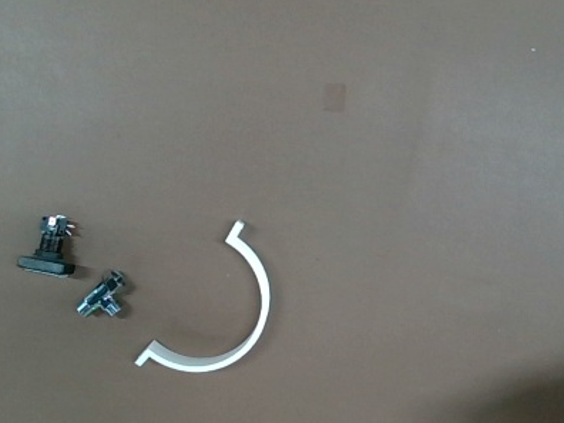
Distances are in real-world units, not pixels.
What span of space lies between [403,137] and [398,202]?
0.231ft

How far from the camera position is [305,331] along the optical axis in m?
0.612

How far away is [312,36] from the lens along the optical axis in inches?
23.23

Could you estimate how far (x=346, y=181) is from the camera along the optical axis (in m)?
0.599

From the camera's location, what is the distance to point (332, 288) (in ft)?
1.995

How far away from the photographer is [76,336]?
0.621m

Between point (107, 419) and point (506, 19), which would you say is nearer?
point (506, 19)

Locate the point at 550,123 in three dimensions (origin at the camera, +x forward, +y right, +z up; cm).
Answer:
(58.8, 28.7, 9.4)

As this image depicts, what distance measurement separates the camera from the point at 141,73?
59.9 cm

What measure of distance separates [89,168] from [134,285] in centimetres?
13.7

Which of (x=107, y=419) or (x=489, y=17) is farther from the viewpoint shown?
(x=107, y=419)

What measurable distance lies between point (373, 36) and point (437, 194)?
0.594 feet

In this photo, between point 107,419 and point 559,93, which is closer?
point 559,93

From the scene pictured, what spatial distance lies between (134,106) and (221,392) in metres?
0.332

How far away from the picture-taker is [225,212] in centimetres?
60.6

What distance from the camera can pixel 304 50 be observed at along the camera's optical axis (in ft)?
1.940

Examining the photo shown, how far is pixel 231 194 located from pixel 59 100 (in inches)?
8.33

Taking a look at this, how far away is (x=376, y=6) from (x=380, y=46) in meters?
0.041

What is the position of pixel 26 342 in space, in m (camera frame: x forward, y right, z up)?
(0.623, -0.291, -0.149)

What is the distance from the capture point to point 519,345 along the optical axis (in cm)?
60.5

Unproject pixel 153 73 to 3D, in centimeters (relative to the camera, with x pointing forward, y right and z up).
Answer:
(59.8, -13.7, 14.7)
